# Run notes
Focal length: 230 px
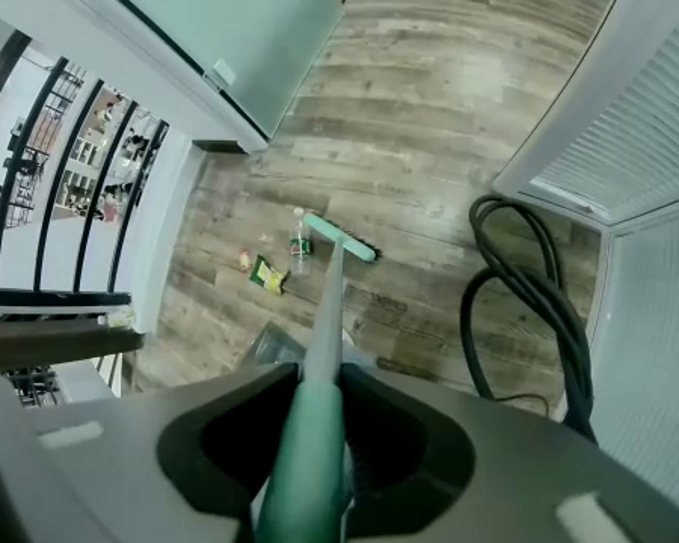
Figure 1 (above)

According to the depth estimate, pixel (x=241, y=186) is 93.3 cm from the camera.
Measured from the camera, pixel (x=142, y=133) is 75.7 cm away.
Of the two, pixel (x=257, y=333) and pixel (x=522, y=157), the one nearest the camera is pixel (x=522, y=157).
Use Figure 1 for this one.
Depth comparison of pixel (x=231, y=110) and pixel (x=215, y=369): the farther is pixel (x=215, y=369).
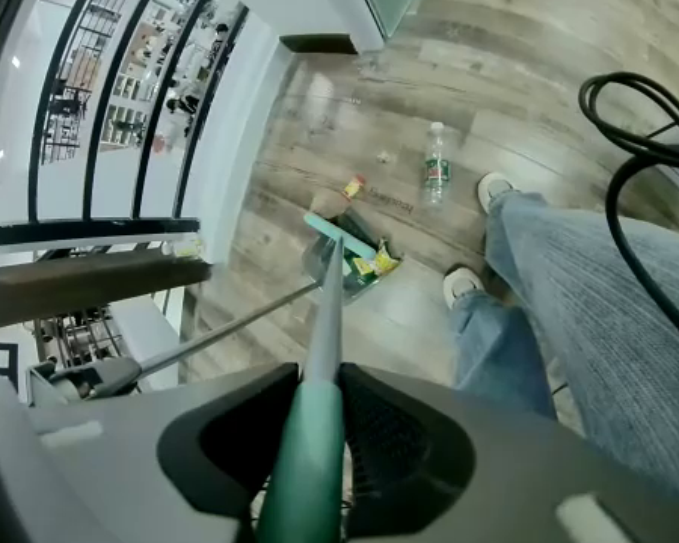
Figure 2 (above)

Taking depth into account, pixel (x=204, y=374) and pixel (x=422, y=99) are 188.7 cm apart.
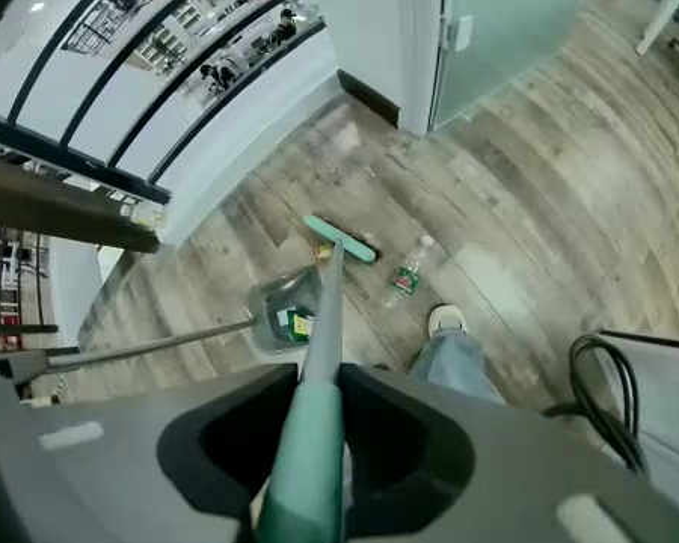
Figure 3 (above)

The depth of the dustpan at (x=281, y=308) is 76.8 cm.
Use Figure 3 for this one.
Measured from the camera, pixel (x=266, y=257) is 81.3 cm away.
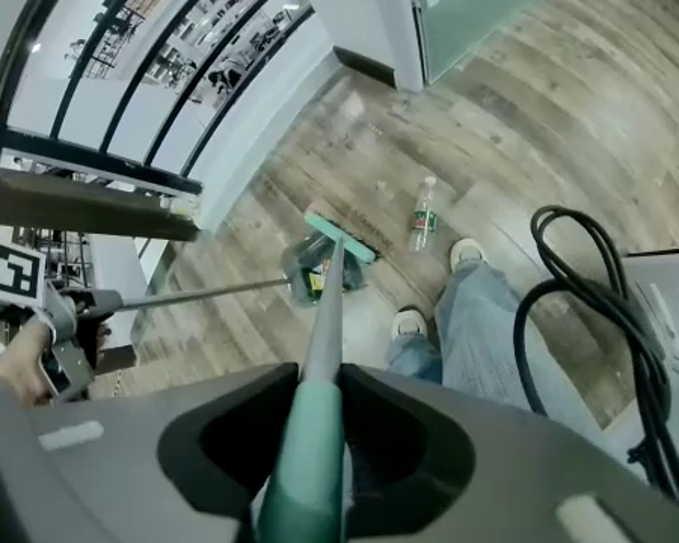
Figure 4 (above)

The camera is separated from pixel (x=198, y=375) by 116.1 cm.
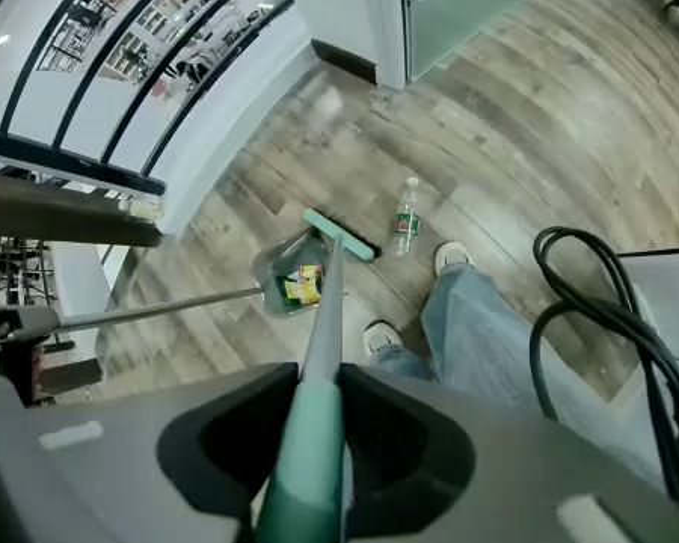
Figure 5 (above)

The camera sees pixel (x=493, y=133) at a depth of 61.6 cm.
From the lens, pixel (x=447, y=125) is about 65.2 cm away.
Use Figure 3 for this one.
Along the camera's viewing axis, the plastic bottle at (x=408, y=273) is 63.9 cm out.
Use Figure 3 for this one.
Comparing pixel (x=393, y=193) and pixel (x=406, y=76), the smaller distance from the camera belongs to pixel (x=406, y=76).
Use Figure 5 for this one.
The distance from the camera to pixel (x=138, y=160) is 65.4 cm.
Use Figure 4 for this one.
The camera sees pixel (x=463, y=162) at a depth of 67.3 cm.
